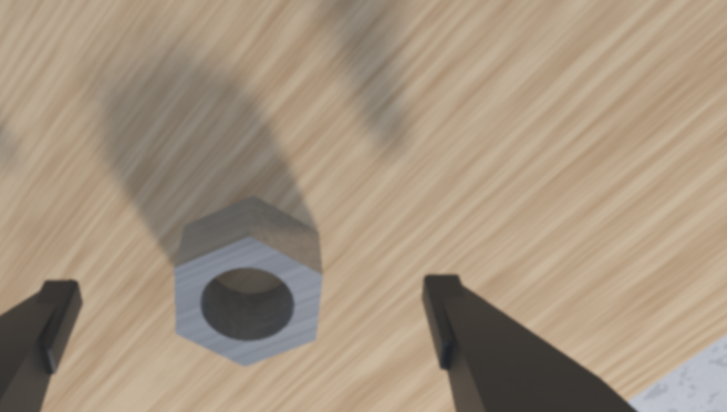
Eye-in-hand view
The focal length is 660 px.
From the camera's viewpoint, is point [282, 122] closer in than point [332, 336]? Return a boolean.
=> True
Find the distance between the nut @ [242, 314] and the camera. Use inches.
=> 6.2
Does point [85, 283] or point [226, 405] sit farther from the camera?
=> point [226, 405]
How much distance separates the camera from point [626, 96] (inches)?
=> 5.8
How much more distant from the viewpoint is point [165, 338] than point [209, 155] (inches)?
=> 1.1
Measure the nut @ [242, 314] to point [165, 338], straight line. Use inches.
=> 1.1
